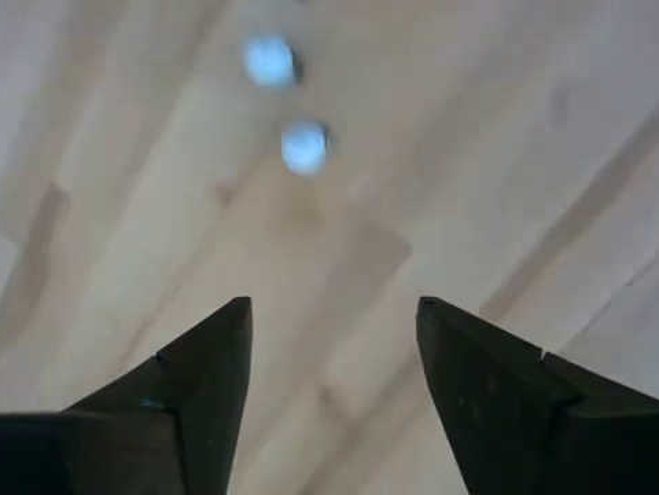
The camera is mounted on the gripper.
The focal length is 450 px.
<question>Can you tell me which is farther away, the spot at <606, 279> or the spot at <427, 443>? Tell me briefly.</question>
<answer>That's the spot at <427, 443>.</answer>
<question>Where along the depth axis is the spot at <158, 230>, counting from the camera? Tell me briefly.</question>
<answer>Roughly 228 mm.</answer>
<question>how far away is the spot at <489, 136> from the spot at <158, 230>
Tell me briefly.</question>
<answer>I'd say 166 mm.</answer>
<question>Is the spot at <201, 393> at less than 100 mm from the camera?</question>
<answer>Yep.</answer>
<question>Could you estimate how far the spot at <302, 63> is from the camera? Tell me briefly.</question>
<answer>I'd estimate 199 mm.</answer>
